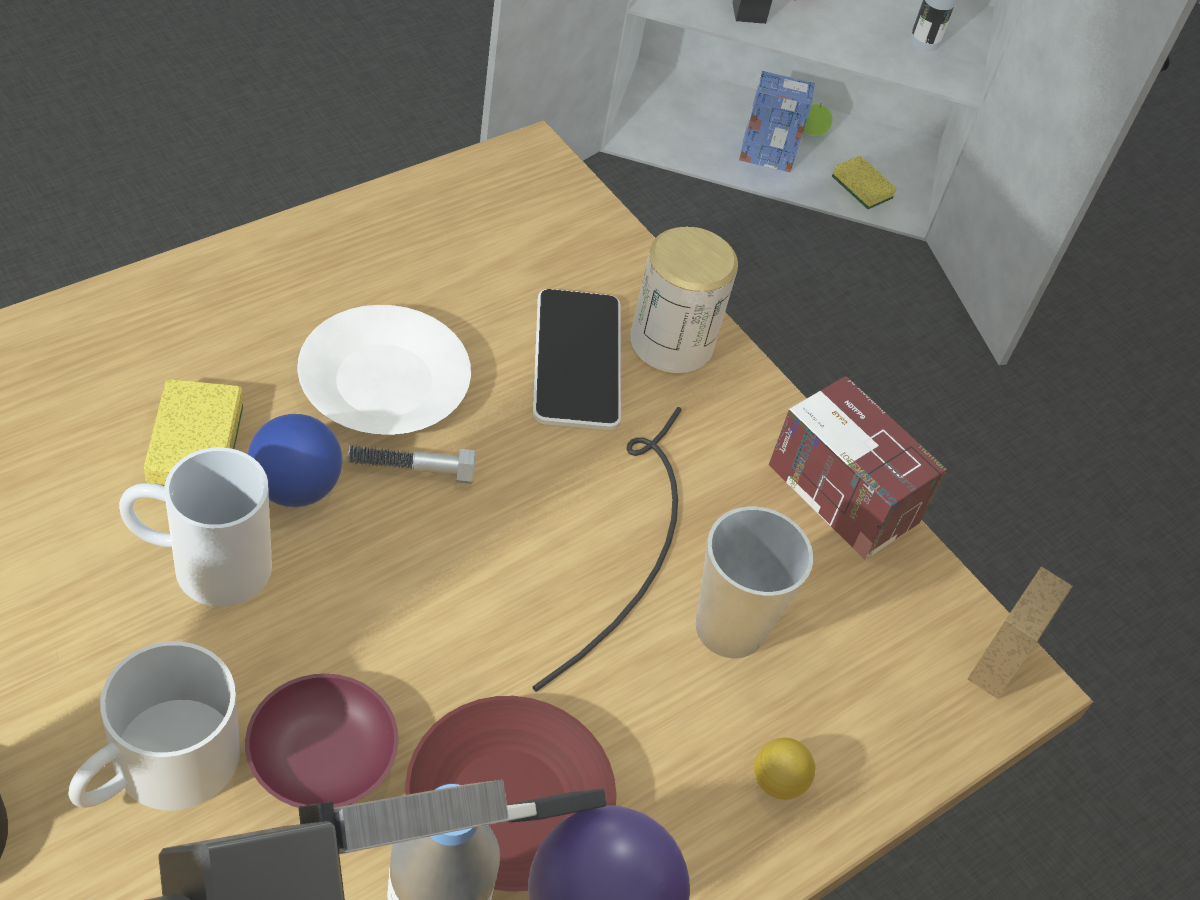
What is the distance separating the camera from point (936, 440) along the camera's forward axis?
7.878 feet

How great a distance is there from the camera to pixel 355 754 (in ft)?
3.444

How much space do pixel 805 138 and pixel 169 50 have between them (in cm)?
115.8

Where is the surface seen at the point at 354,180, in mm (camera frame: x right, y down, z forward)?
(-415, -456, 2582)

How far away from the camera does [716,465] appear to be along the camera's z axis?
1.259 m

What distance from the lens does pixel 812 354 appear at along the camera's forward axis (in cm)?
248.0

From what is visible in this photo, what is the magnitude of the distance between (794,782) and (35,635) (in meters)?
0.541

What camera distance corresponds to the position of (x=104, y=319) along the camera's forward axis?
4.147 ft

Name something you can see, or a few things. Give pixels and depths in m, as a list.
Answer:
- ball (784,768): 1.049 m

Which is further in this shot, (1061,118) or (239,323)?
(1061,118)

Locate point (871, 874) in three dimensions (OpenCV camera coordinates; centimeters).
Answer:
(34.3, 53.6, 192.9)

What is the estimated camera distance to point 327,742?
1052mm

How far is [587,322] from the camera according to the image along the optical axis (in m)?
1.328

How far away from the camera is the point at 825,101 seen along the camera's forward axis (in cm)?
286.5

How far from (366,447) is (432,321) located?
147 mm

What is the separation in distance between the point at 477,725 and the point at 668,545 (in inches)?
8.86

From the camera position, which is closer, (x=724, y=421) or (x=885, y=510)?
(x=885, y=510)

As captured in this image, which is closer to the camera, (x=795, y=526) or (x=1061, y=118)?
(x=795, y=526)
